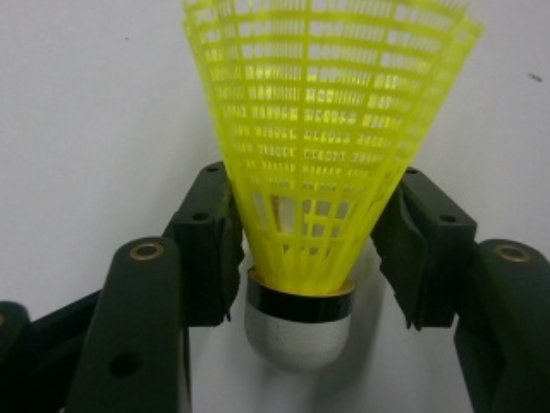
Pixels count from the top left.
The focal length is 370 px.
The straight-line distance between the white rounded cork at (298, 341) and the surface at (43, 40) is 158 millimeters.
The surface at (43, 40) has a depth from the camera of 155 millimeters.
From where the picture was taken, the white rounded cork at (298, 341) is about 81 millimeters away.
Of the surface at (346, 353) and the surface at (341, 167), nearest the camera position is the surface at (341, 167).
From the surface at (35, 176) to the surface at (30, 279) it is 37 millimeters.
Comparing the surface at (158, 107) and the surface at (207, 229), the more distant object is the surface at (158, 107).
The surface at (35, 176) sits 133 millimeters from the camera.
